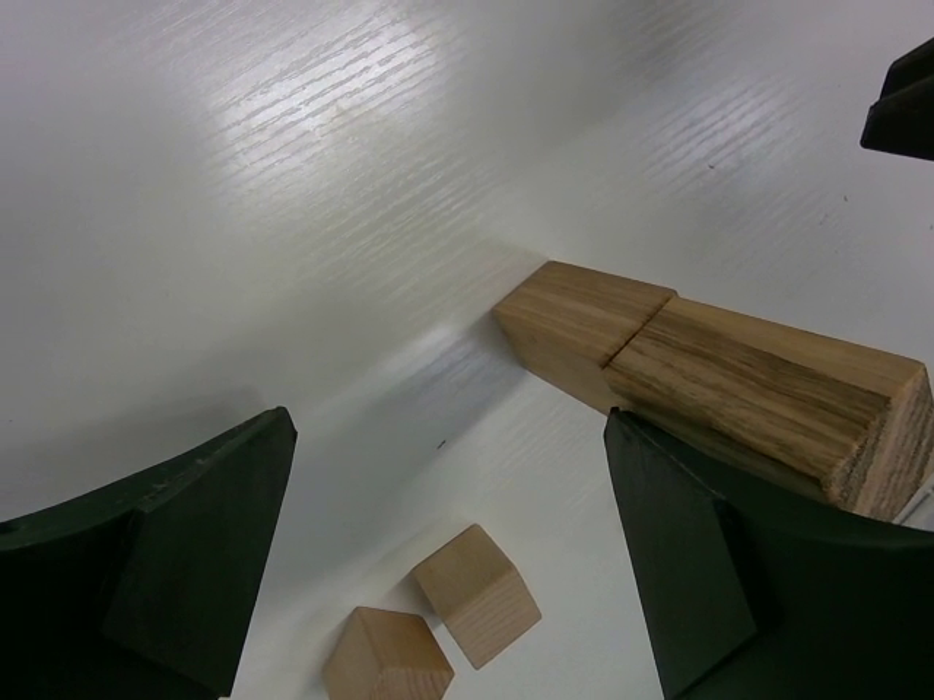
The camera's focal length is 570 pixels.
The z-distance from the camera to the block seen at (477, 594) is 19 centimeters.
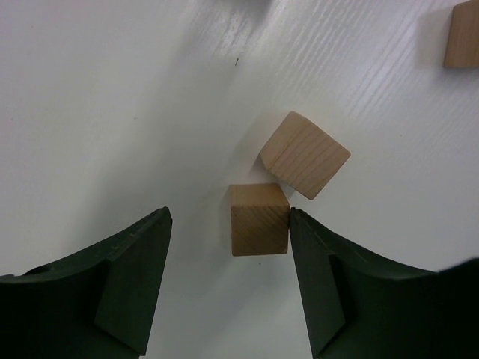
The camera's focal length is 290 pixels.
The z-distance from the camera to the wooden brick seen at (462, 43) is 14 centimeters.
